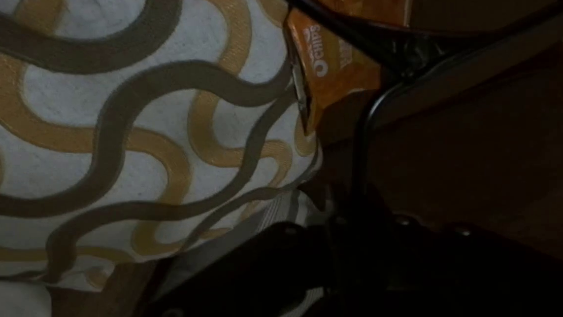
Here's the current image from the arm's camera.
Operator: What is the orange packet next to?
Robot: The orange packet is next to the fabric with the wavy pattern.
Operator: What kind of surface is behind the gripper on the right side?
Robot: A dark brown surface, hard to make out
Operator: What depth would a depth sensor at the camera report for the spot at pixel (x=270, y=223)? Use a full sentence.
Robot: The spot at pixel (x=270, y=223) is at a depth of 59.9 cm.
Operator: What's the distance between the spot at pixel (x=274, y=183) and the orange bag at (x=345, y=60)? Use a full sentence.
Robot: The spot at pixel (x=274, y=183) and the orange bag at (x=345, y=60) are 15.5 cm apart.
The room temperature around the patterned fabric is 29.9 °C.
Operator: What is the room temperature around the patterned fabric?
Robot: 29.9 °C
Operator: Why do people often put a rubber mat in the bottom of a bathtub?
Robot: It gives their feet grip so they are less likely to slip on the wet surface.
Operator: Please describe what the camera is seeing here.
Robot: The view is dim and shows white fabric with wavy brown and gold bands on the left. An orange packet is near the top, and dark gripper parts reach in from the bottom and the right. The rest of the right side is mostly dark brown.
